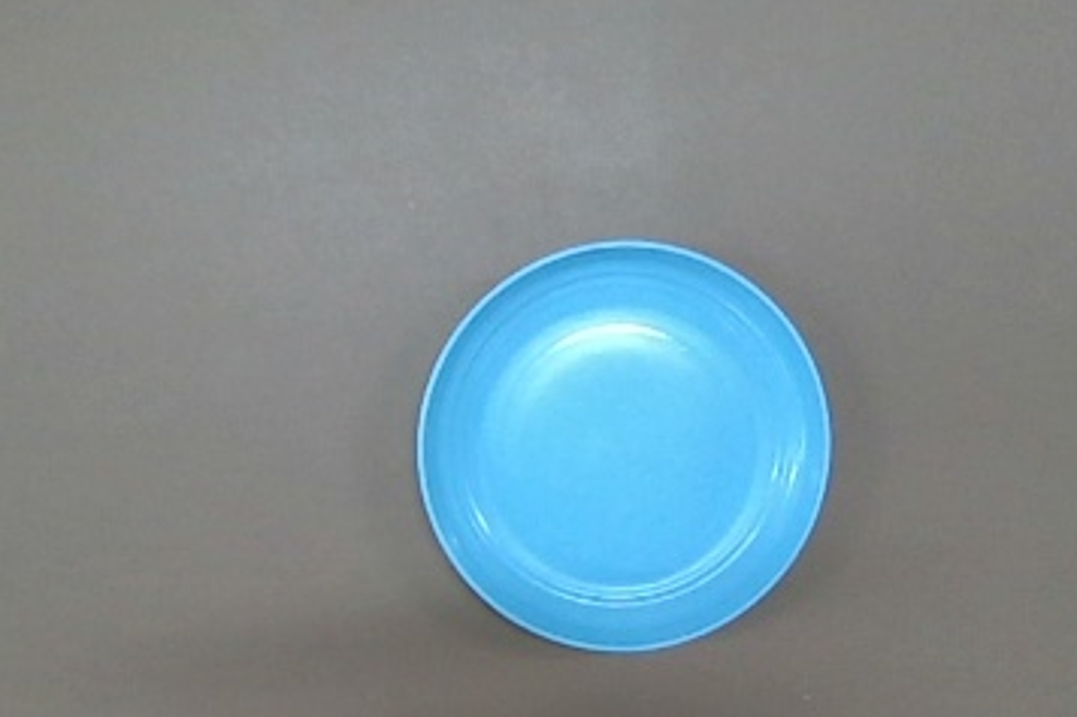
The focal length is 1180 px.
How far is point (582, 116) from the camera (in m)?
0.565
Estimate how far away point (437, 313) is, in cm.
57.7
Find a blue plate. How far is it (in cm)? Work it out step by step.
Location: (624, 415)
Edge pixels: (419, 446), (830, 446)
Apparent span = 830 - 419 = 411 px
Physical span ≈ 19.7 cm
Distance = focal length * physical span / apparent span = 1180 * 19.7 / 411 = 56.6 cm
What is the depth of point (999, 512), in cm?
59.1
